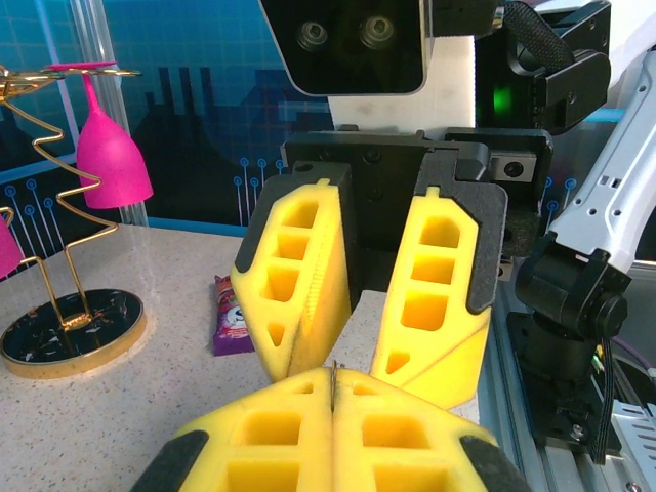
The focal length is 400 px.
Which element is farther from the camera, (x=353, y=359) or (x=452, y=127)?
(x=353, y=359)

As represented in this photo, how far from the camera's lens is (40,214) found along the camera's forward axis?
0.68m

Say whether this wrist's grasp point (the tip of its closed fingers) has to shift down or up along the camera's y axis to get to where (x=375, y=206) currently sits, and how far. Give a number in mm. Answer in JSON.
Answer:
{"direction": "up", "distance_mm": 48}

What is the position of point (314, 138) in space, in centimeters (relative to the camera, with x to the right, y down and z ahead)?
(-0.5, -3.8, 14.2)

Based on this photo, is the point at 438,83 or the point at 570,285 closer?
the point at 438,83

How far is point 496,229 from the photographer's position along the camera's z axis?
10.4 centimetres

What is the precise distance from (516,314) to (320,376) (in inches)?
19.58

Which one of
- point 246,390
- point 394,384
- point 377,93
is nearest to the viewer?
point 394,384

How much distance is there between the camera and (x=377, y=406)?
0.07 metres

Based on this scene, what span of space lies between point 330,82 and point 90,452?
0.39 metres

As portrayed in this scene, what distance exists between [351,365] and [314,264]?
0.36 meters

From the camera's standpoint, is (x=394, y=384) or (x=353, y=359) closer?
(x=394, y=384)

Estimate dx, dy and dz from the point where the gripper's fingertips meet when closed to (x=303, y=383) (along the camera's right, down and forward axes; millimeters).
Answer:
(-6, -6, -11)

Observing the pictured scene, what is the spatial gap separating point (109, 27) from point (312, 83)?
0.80 m

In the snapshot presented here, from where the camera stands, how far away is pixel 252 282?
112mm

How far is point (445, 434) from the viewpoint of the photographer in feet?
0.21

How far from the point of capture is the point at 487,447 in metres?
0.06

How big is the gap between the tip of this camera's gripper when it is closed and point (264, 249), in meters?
0.04

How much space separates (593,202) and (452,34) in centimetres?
31.6

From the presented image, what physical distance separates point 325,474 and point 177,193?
862mm

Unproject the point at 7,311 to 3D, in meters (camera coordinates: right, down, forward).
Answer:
(-0.440, 0.090, 0.543)

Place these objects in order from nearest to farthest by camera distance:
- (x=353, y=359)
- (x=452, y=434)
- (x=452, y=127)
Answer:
1. (x=452, y=434)
2. (x=452, y=127)
3. (x=353, y=359)

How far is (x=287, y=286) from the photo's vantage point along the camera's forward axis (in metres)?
0.12

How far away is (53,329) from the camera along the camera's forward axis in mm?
474

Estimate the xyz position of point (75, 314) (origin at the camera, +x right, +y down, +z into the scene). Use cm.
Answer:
(-32.0, 8.7, 50.0)

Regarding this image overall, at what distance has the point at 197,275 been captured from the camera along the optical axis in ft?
2.07

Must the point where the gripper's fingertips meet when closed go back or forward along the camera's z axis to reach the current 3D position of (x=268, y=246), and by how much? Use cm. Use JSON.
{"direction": "forward", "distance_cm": 2.4}
